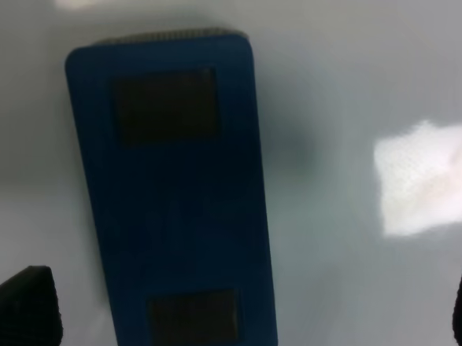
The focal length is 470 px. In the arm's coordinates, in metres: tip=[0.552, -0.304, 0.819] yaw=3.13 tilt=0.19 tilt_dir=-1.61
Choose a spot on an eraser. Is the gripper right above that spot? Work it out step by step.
Eraser: at (171, 212)
Where the gripper would land: (257, 258)
Error right in the image ≈ -0.027 m
Error up in the image ≈ 0.017 m
Image right, in the arm's axes = (cos(yaw), sin(yaw)) = (cos(3.13), sin(3.13)) = (-1.000, 0.012)
Image up, in the arm's axes = (-sin(yaw), cos(yaw)) = (-0.012, -1.000)
Move = error right * image right + error up * image up = -0.027 * (-1.000, 0.012) + 0.017 * (-0.012, -1.000) = (0.027, -0.017) m
Target = tip + move = (0.552, -0.304) + (0.027, -0.017) = (0.579, -0.321) m
Distance to move = sqrt(0.027^2 + (-0.017)^2) = 0.032 m
Lined up (within 0.02 m)? 0.032 >= 0.02, so no
